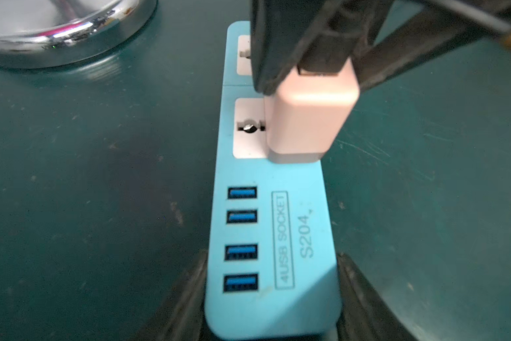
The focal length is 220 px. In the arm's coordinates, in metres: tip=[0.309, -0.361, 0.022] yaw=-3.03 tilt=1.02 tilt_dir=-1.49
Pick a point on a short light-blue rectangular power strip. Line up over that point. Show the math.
Short light-blue rectangular power strip: pixel (273, 294)
Going straight down, the gripper lands at: (274, 267)
Offset right in the image ≈ -0.001 m
Offset up in the image ≈ -0.009 m
Image right, in the arm's axes = (cos(yaw), sin(yaw)) = (cos(-3.03), sin(-3.03)) = (-0.994, -0.111)
Image up, in the arm's axes = (-sin(yaw), cos(yaw)) = (0.111, -0.994)
Move = offset right × image right + offset up × image up = -0.001 × (-0.994, -0.111) + (-0.009) × (0.111, -0.994) = (0.000, 0.009) m
Goal = tip + move = (0.309, -0.361) + (0.000, 0.009) = (0.309, -0.352) m
Distance to move = √(0.000² + 0.009²) = 0.009 m
Lined up before moving (within 0.02 m)? 0.009 < 0.02, so yes
